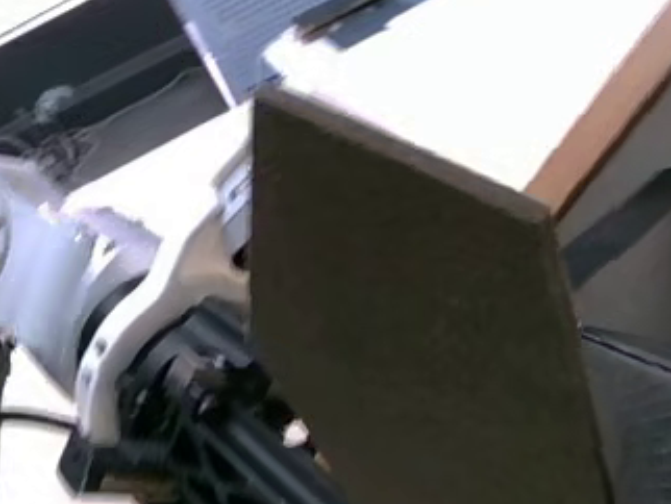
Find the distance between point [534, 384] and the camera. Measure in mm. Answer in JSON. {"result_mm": 90}
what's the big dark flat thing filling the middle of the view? it's a flat, dark brownish panel with a lighter edge along its top, though i can't tell exactly what it belongs to.
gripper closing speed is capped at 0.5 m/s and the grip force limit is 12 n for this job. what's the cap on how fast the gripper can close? the gripper's closing speed is capped at 0.5 m/s.
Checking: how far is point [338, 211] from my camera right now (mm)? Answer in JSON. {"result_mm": 96}
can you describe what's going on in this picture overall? it's a tilted, slightly blurry close-up with a big dark brown panel taking up much of the view. on the left there's a curved white part with black machinery under it, and behind are bright white surfaces, one with an orange-brown edge. the upper left looks darker, with some thin cable-like lines.
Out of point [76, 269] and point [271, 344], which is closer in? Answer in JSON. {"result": "point [271, 344]"}
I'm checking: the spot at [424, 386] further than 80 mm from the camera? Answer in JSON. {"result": true}
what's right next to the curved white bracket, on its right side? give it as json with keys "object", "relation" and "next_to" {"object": "dark brown flat panel", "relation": "right of", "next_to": "curved white bracket"}
